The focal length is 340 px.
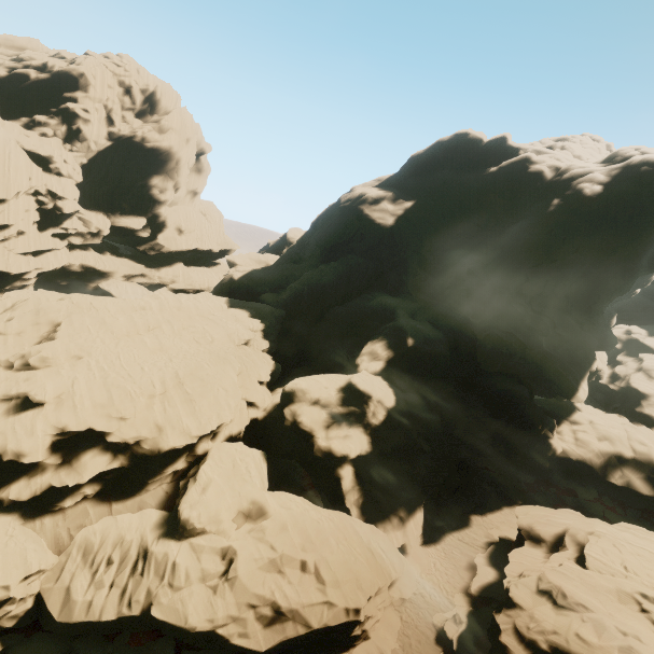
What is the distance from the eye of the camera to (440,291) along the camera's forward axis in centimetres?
4230

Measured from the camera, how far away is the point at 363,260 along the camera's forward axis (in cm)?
4495

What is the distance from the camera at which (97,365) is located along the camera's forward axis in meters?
27.6

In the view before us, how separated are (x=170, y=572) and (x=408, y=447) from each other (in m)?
18.2

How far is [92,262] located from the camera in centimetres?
6995

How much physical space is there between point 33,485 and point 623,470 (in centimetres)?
4757

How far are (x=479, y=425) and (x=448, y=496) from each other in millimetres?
7004

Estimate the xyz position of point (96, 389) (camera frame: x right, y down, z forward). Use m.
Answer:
(-17.03, 4.60, 25.27)

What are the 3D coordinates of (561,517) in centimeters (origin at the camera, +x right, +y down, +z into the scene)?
(1700, 1381, 2525)

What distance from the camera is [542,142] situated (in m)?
55.8

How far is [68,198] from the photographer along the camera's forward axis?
193 feet

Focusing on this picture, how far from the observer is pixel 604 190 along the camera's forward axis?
35322 mm

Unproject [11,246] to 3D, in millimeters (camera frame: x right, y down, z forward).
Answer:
(-48328, -12378, 52134)

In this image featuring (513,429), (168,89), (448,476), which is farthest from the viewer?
(168,89)

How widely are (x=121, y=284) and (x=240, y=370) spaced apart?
58624 millimetres

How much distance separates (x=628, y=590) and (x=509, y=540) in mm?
9317

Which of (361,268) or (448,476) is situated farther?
(361,268)

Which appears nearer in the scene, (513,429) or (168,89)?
(513,429)

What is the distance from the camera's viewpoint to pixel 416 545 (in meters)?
25.3

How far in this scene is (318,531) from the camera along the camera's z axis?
2148 centimetres

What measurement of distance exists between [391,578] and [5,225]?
6583cm

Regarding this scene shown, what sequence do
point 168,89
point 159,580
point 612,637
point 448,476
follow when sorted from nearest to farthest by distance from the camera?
point 612,637
point 159,580
point 448,476
point 168,89

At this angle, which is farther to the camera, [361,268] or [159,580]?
[361,268]
